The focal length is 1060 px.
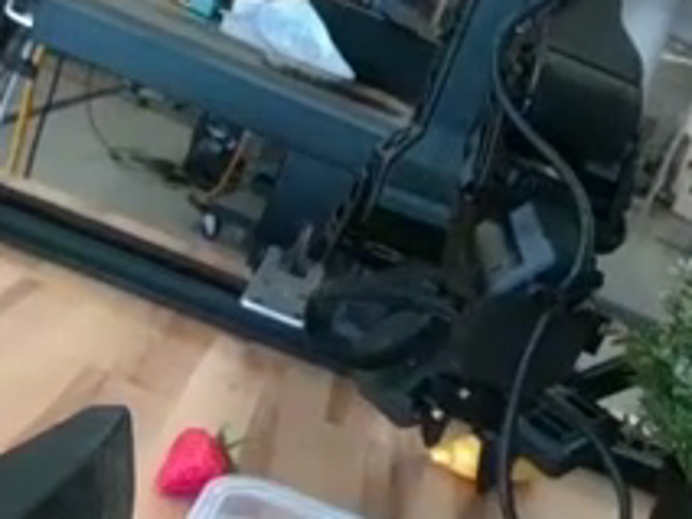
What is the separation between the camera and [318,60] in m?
1.174

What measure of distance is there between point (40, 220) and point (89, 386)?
246mm

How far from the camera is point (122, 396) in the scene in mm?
596

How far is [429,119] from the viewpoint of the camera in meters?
0.691

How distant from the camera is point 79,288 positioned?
2.377 feet

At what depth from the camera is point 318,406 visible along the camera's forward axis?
685mm

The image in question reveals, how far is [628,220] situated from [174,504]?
26.1 centimetres

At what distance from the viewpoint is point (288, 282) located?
82.7cm

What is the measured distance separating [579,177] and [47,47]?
27.37 inches

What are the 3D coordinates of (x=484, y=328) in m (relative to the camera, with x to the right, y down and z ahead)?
(0.068, 0.034, 0.521)

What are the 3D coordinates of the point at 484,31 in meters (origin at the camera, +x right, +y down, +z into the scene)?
(0.087, -0.143, 0.664)

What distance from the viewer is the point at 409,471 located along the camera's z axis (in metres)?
0.642

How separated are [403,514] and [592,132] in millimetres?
233

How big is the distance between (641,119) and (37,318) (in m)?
0.375

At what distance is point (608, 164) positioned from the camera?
51.9 cm

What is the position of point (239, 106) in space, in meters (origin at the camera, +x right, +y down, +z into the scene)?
(-0.098, -0.142, 0.986)

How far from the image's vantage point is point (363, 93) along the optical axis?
1.155 m
